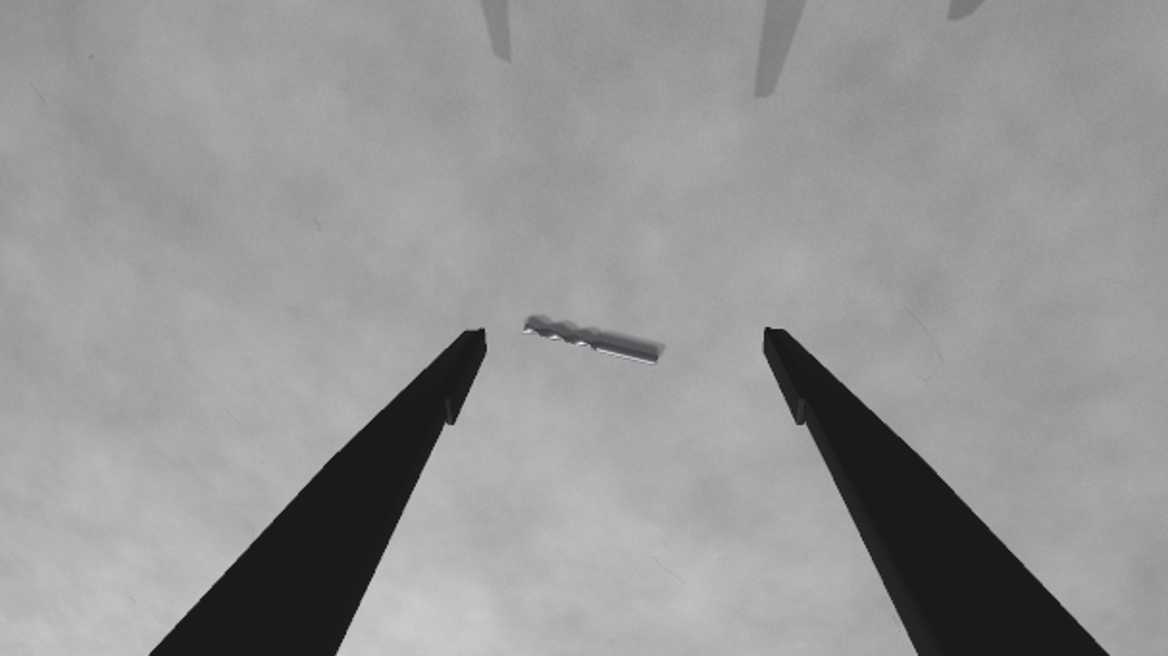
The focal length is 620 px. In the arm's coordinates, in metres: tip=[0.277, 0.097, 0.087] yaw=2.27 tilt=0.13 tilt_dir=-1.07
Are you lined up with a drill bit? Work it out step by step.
Drill bit: pixel (595, 345)
Going straight down, the gripper lands at: (645, 268)
Offset right in the image ≈ -0.018 m
Offset up in the image ≈ -0.031 m
Image right, in the arm's axes = (cos(yaw), sin(yaw)) = (cos(2.27), sin(2.27)) = (-0.644, 0.765)
Image up, in the arm's axes = (-sin(yaw), cos(yaw)) = (-0.765, -0.644)
Move = offset right × image right + offset up × image up = -0.018 × (-0.644, 0.765) + (-0.031) × (-0.765, -0.644) = (0.035, 0.006) m
Target = tip + move = (0.277, 0.097) + (0.035, 0.006) = (0.312, 0.103) m
Distance to move = √(0.035² + 0.006²) = 0.036 m
Lined up (within 0.02 m)? 0.036 ≥ 0.02, so no
